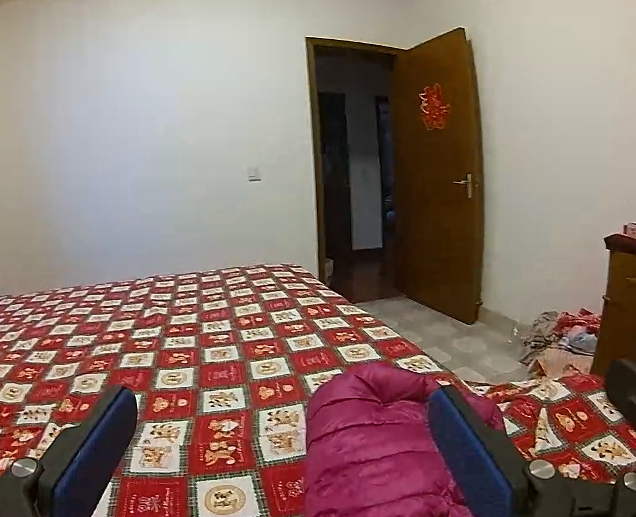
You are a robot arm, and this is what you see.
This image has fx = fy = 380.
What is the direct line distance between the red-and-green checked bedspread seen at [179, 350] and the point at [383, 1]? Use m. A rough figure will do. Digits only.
3.1

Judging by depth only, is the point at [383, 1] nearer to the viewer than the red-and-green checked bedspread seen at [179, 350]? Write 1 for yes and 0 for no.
0

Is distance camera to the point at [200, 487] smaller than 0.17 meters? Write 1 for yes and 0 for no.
0

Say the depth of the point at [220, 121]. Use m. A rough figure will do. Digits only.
2.3

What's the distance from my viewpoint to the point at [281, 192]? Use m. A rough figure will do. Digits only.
2.6

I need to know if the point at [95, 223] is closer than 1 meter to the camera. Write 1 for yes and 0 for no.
0

